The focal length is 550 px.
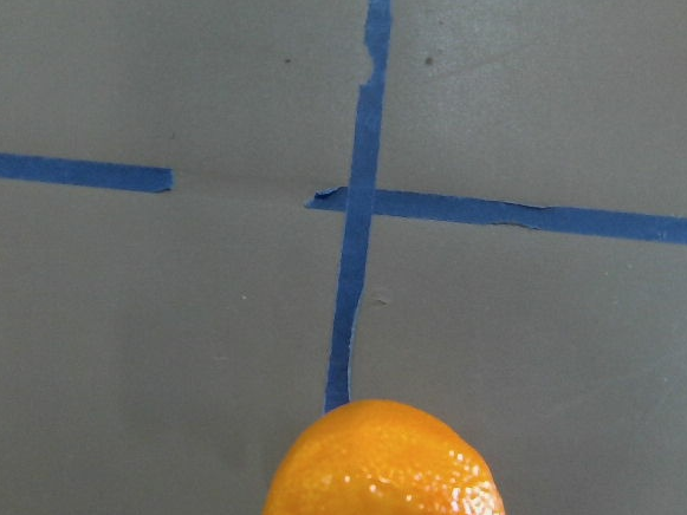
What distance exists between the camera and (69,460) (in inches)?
8.03

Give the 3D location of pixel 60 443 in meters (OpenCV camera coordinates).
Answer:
(-0.106, 0.070, 0.205)

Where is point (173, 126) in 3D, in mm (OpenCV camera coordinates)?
(-67, -51, 216)

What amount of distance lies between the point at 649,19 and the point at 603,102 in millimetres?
40

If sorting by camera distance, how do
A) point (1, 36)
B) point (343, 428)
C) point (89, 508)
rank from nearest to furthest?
1. point (343, 428)
2. point (89, 508)
3. point (1, 36)

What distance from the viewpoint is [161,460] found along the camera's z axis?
203mm

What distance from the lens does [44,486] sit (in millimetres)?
203

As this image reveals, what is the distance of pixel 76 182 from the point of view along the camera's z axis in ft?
0.706

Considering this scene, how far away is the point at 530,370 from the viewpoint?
20.2 centimetres

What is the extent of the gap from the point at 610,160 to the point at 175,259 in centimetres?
17.2

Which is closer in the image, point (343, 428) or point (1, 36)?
point (343, 428)

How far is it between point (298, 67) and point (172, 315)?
0.109 metres

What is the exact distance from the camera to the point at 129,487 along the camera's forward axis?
202 millimetres

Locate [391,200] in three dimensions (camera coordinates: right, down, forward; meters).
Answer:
(0.019, -0.022, 0.211)

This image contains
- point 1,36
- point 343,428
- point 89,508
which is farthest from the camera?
point 1,36

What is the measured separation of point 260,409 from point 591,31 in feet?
0.643

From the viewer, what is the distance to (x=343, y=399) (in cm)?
20.3

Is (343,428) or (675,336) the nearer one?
(343,428)

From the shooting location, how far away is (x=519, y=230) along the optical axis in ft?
0.682

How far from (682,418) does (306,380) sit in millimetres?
140

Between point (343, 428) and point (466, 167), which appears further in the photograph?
point (466, 167)

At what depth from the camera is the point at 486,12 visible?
0.713 feet

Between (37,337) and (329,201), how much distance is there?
0.123 metres
